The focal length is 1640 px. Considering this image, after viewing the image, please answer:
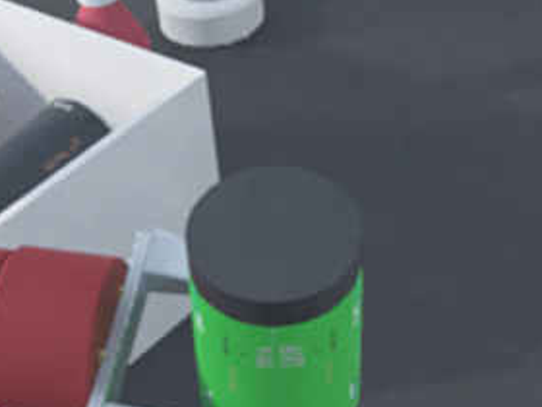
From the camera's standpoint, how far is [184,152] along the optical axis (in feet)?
3.458

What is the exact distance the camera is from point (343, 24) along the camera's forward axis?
1404 millimetres

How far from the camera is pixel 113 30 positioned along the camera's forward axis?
3.761ft

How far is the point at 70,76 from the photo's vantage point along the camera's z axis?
1129 mm

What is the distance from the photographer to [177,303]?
110.3 cm

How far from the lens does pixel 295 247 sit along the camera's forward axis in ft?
1.954
